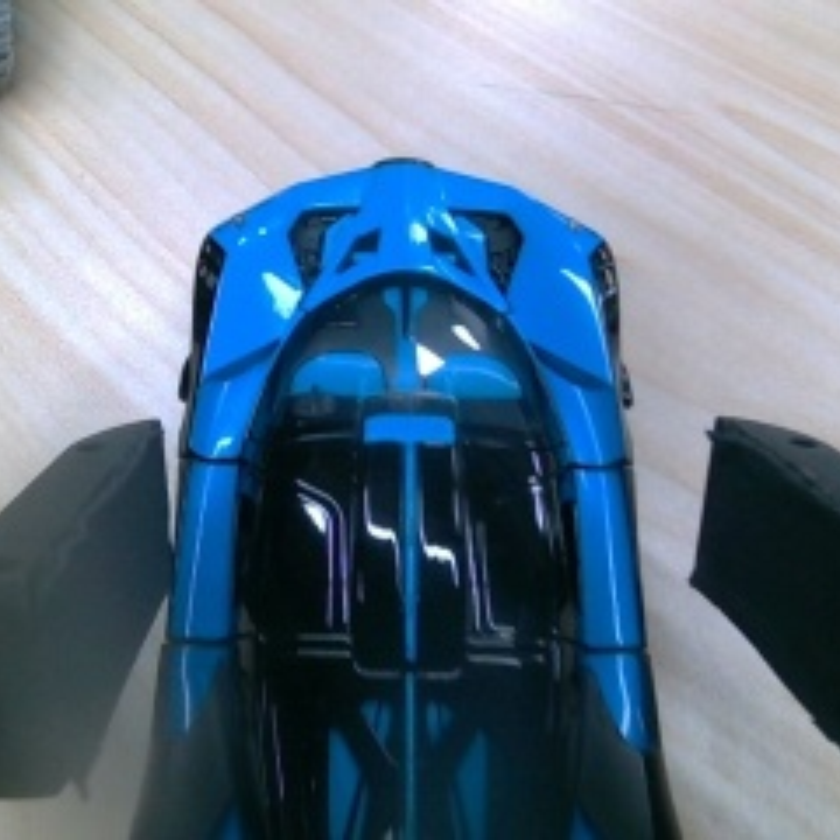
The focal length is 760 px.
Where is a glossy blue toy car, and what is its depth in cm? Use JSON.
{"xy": [411, 687], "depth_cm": 7.7}
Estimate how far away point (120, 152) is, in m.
0.162
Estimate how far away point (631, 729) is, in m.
0.077
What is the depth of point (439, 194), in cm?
10.4
